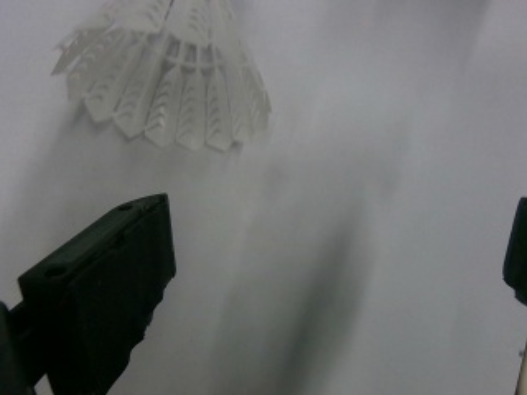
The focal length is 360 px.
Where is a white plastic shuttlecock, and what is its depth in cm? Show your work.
Pixel: (157, 65)
Edge pixels: (68, 75), (259, 75)
Apparent size = 259 − 68 = 191 px
Physical size ≈ 7.4 cm
Depth = focal length × physical size ÷ apparent size = 360 × 7.4 ÷ 191 = 13.9 cm
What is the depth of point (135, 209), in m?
0.08
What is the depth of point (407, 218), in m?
0.16
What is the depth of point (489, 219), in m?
0.16
